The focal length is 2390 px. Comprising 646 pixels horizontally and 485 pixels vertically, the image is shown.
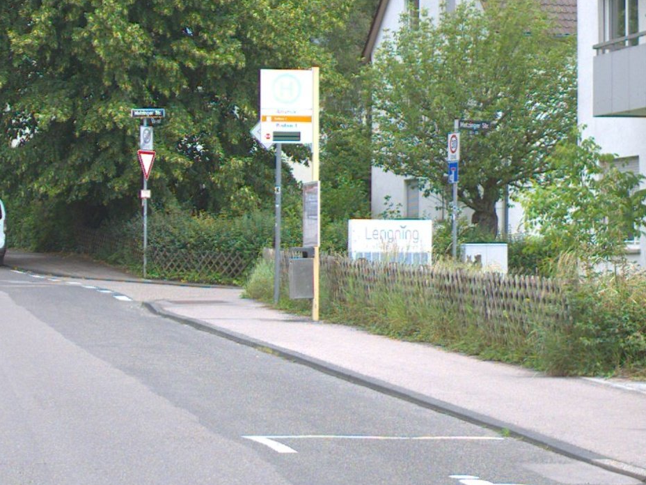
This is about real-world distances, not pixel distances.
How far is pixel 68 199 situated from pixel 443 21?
35.7 feet

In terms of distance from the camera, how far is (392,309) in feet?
102

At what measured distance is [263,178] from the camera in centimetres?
6083

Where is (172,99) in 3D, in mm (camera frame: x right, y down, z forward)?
(-3828, -3612, 60432)

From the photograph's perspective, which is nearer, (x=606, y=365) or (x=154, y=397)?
(x=154, y=397)

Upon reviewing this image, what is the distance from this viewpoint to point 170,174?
2337 inches

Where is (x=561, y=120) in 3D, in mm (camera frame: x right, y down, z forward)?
(5912, -2990, 59230)

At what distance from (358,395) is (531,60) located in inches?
1547

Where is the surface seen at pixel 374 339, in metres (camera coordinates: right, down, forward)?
(0.63, 1.17, 28.91)

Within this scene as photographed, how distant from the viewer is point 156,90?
199 ft

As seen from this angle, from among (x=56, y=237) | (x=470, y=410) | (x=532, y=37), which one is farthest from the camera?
(x=56, y=237)

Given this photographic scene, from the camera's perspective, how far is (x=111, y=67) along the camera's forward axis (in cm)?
6116

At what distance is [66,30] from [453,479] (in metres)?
46.5

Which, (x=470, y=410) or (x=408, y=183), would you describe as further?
(x=408, y=183)

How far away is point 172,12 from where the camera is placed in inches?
2395

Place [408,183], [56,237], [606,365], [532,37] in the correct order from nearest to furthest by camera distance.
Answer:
[606,365]
[532,37]
[56,237]
[408,183]

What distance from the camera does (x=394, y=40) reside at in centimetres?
7449

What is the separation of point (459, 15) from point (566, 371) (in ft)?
159

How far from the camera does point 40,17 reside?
6182 cm

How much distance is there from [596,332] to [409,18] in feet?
172

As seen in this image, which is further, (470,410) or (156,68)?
(156,68)

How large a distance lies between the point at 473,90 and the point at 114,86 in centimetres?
912

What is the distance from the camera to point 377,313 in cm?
3193
